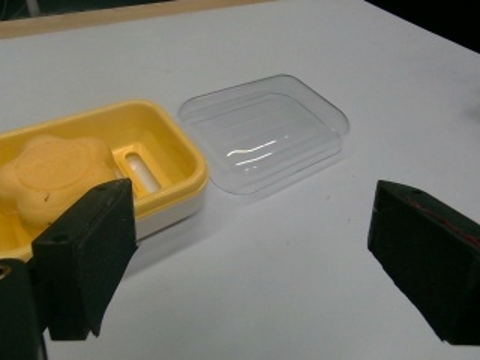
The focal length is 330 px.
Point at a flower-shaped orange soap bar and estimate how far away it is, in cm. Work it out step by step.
Position in the image: (48, 176)
Edges: (0, 209), (100, 141)
Apparent size = sqrt((100 - 0)^2 + (209 - 141)^2) = 121 px
Real size ≈ 6.1 cm
Depth = focal length * real size / apparent size = 330 * 6.1 / 121 = 16.6 cm
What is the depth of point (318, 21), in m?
0.465
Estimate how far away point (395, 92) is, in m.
0.355
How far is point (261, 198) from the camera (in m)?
0.231
